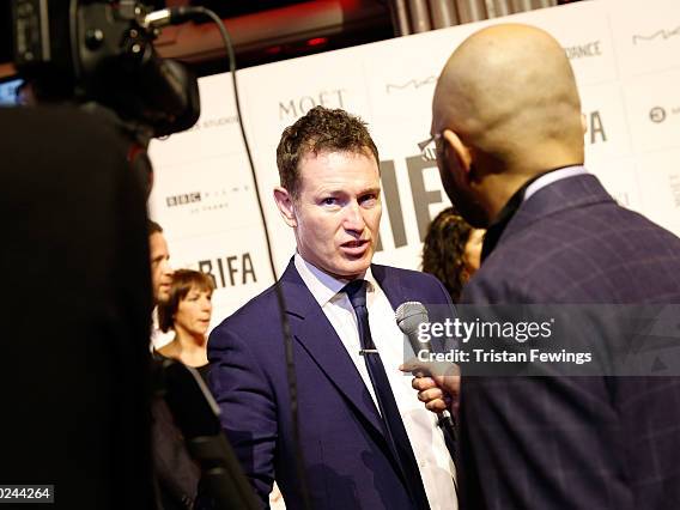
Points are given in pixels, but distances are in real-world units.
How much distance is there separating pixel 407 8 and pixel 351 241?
9.70 ft

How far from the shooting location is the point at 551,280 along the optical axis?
4.33 ft

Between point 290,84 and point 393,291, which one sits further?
point 290,84

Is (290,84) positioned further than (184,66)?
Yes

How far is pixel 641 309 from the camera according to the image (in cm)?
134

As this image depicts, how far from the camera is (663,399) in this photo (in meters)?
1.33

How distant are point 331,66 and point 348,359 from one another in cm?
239

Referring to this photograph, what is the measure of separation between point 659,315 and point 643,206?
9.78ft

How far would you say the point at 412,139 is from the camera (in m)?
4.20

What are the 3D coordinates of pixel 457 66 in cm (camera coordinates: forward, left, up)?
(149, -20, 33)

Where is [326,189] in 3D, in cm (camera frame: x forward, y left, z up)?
(235, 4, 18)

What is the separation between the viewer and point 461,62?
58.7 inches

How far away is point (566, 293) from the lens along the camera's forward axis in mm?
1316

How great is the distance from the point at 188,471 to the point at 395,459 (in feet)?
1.60

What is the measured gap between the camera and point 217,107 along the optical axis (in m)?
4.26

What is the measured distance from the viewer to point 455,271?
3.73 metres

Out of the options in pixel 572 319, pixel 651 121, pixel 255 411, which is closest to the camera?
pixel 572 319

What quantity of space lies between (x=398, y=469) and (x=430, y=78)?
2577 mm

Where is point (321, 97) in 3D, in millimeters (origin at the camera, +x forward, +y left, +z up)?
(4230, 91, 769)

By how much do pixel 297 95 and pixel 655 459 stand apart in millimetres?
3219

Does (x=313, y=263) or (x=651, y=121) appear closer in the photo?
(x=313, y=263)

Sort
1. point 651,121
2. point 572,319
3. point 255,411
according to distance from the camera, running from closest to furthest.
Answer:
point 572,319 → point 255,411 → point 651,121

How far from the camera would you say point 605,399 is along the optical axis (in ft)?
4.26
